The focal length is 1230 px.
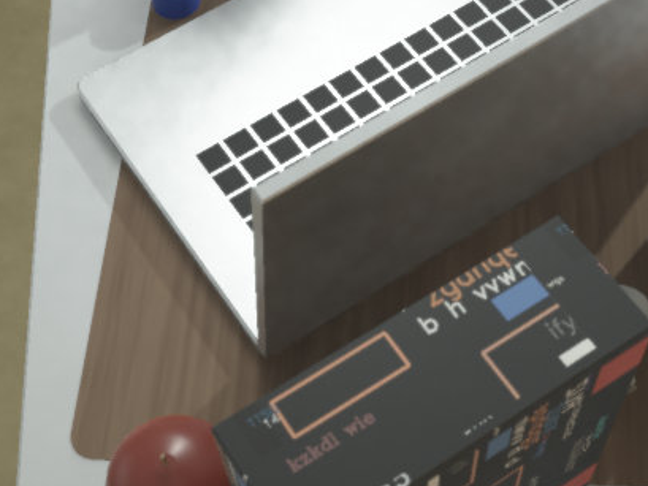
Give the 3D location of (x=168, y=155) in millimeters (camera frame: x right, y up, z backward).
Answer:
(-93, 52, -734)

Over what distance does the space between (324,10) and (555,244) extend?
0.358 meters

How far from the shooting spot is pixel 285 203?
494mm

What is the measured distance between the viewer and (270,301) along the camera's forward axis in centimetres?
58.9

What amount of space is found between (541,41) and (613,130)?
0.204m

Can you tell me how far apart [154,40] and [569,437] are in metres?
0.400

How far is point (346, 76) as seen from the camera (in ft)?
2.481

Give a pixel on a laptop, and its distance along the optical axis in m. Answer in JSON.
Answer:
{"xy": [396, 41], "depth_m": 0.769}

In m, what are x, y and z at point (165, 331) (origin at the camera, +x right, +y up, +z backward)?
(-0.089, -0.050, -0.690)

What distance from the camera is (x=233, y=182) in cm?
72.1

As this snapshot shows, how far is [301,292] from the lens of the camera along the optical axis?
1.988ft

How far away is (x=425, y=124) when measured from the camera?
512mm

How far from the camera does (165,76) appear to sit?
764mm

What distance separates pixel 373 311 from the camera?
690 mm
